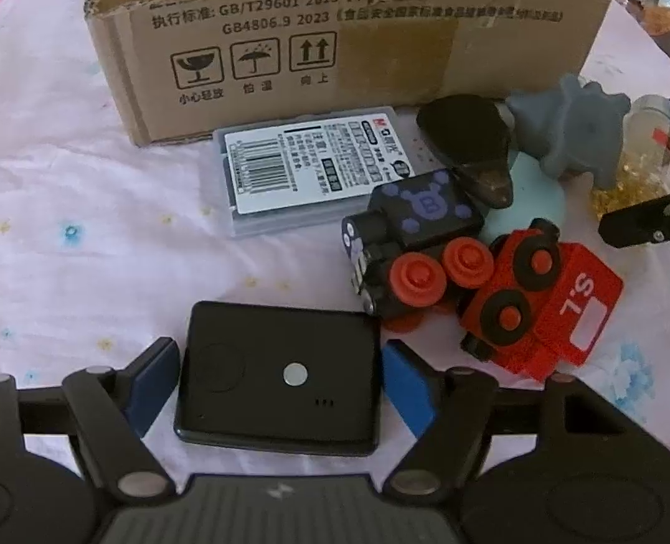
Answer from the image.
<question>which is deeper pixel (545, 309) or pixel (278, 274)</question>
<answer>pixel (278, 274)</answer>
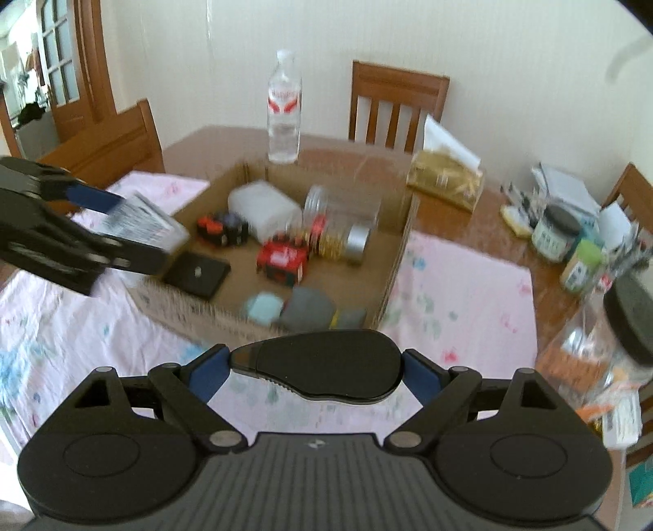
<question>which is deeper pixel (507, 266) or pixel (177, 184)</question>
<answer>pixel (177, 184)</answer>
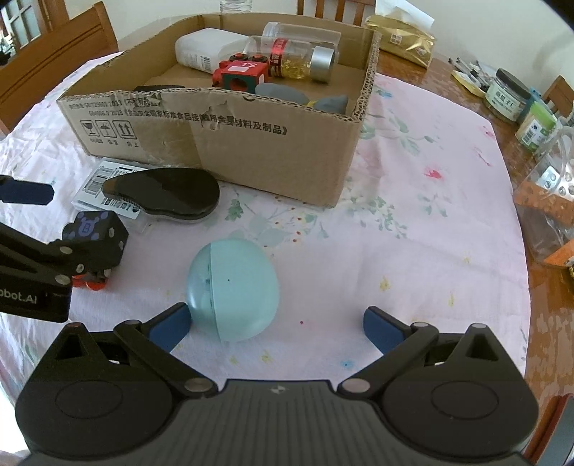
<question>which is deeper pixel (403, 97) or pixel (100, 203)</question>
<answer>pixel (403, 97)</answer>
